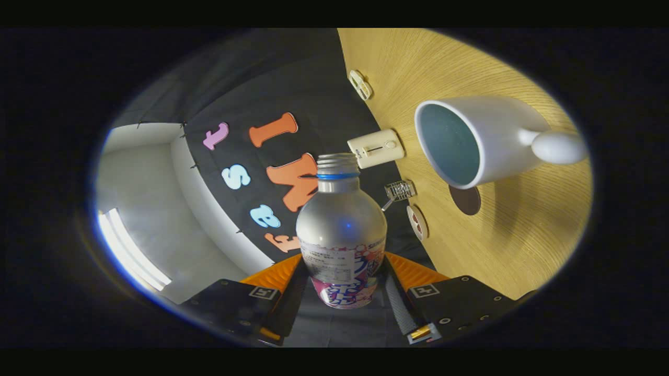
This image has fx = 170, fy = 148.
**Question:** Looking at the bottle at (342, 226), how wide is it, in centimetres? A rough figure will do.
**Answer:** A grasp on the bottle at (342, 226) requires a jaw opening of about 6 cm.

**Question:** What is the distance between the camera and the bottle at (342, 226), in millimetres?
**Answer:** From where the picture was taken, the bottle at (342, 226) is about 94 mm away.

